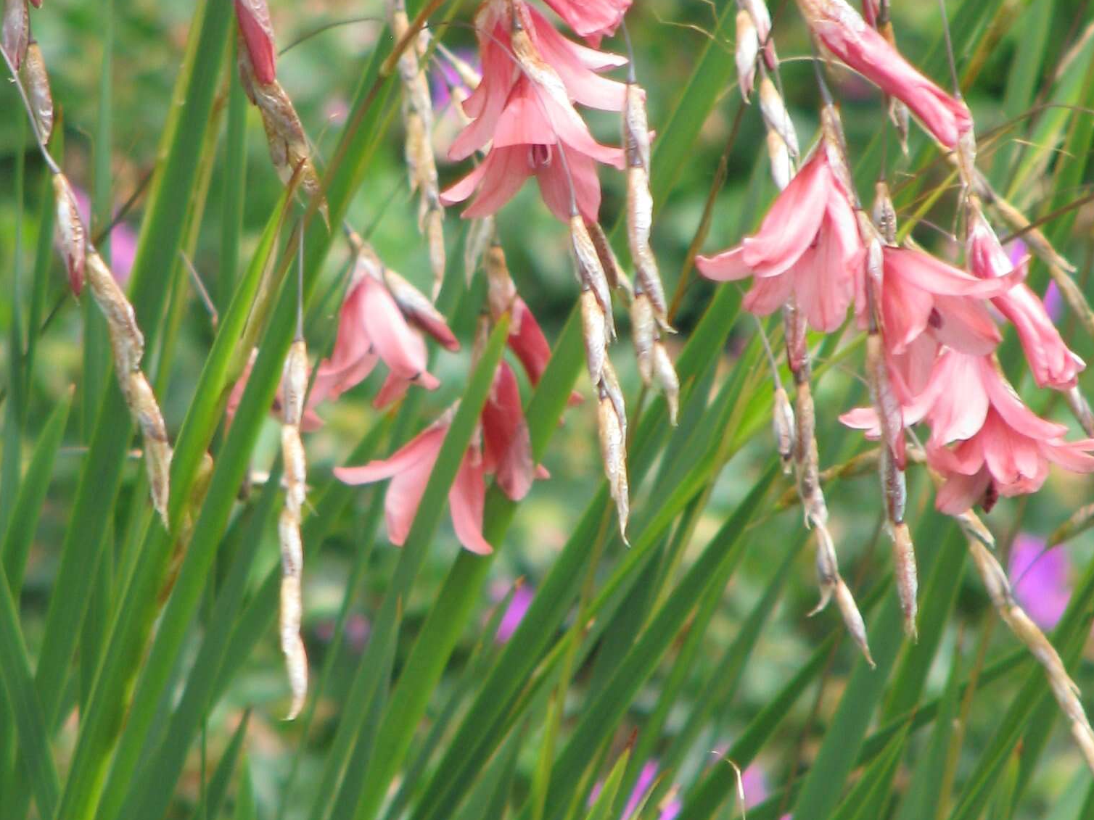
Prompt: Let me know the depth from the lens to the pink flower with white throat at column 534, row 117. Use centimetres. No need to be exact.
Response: 40

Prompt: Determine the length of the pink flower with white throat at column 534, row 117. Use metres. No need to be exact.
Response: 0.03

